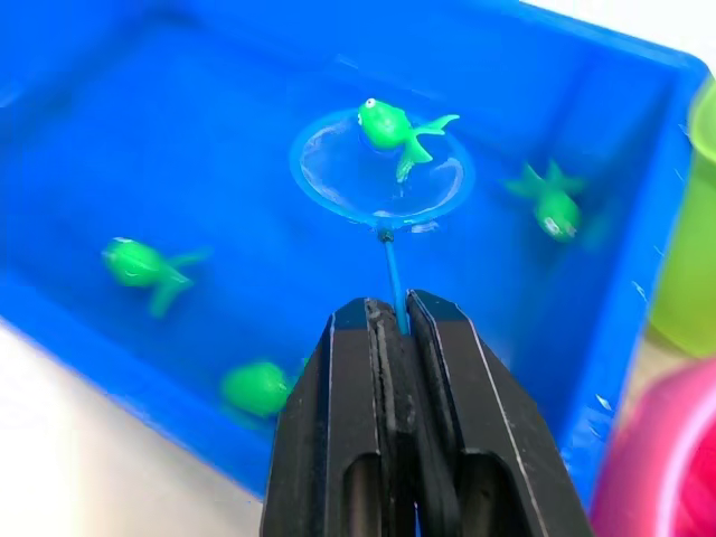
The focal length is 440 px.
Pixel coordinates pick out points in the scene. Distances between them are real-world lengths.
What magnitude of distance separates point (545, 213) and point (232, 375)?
5.69 inches

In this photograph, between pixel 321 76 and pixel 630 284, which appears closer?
pixel 630 284

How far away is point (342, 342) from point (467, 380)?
20 millimetres

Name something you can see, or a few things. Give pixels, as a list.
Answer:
- net [380,168]

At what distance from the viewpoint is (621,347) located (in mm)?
109

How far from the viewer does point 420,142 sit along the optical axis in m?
0.189

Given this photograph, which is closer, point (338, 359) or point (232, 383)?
point (338, 359)

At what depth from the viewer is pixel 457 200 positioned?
0.578ft

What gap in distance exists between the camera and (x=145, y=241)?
19.4 cm

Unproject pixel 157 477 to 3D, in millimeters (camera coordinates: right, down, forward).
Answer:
(-74, 78, 162)

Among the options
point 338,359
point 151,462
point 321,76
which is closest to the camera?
point 338,359

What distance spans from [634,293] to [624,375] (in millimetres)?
25

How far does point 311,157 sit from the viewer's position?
183 millimetres

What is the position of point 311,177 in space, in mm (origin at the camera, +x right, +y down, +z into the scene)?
(-18, -36, 176)

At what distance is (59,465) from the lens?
0.167 meters

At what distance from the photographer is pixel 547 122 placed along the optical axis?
0.207 metres

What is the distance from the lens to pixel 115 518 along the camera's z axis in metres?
0.158

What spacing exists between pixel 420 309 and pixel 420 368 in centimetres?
1.4
